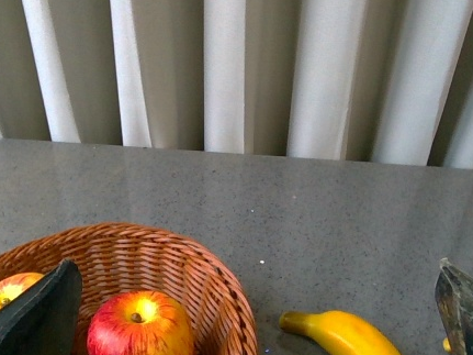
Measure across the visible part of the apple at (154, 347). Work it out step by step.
True span ≈ 7.2 cm
Edges: (87, 347), (193, 347)
Span in pixels = 193 - 87 = 106 px
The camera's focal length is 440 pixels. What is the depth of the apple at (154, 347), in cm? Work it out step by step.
Distance from the camera = focal length × true span / span in pixels = 440 × 7.2 / 106 = 29.9 cm
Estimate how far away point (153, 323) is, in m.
0.29
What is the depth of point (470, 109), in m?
0.63
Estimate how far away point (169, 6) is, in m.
0.58
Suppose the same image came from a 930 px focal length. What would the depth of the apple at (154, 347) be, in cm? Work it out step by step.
Distance from the camera = focal length × true span / span in pixels = 930 × 7.2 / 106 = 63.2 cm
